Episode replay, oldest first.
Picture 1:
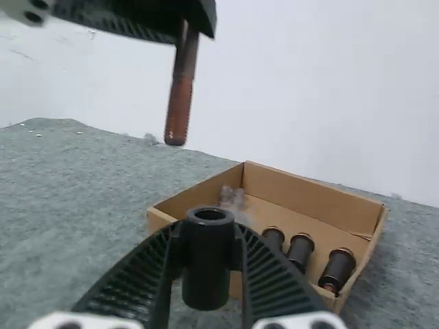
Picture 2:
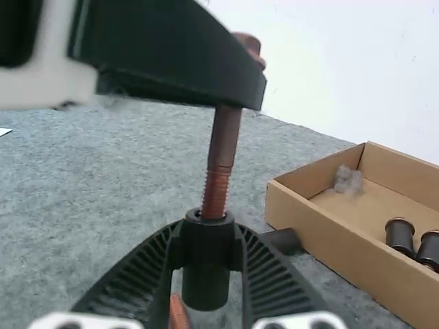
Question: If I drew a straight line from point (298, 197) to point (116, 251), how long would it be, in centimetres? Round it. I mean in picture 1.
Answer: approx 19 cm

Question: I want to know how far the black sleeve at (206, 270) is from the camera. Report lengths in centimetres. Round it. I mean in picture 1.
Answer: 11 cm or so.

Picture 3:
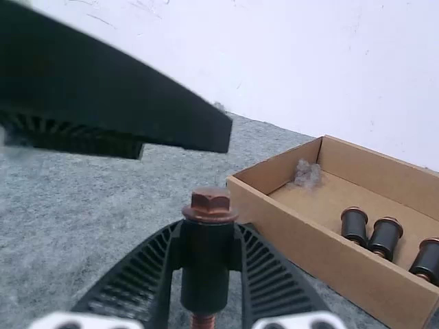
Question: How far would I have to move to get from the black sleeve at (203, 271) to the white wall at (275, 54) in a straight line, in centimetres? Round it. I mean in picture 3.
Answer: It comes to 41 cm.

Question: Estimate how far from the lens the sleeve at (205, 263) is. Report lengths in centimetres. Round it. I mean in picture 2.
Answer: I'd say 11 cm.

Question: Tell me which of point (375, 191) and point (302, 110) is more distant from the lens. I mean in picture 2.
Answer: My answer is point (302, 110).

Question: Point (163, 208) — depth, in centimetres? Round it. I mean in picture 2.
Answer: The camera is 28 cm from point (163, 208).

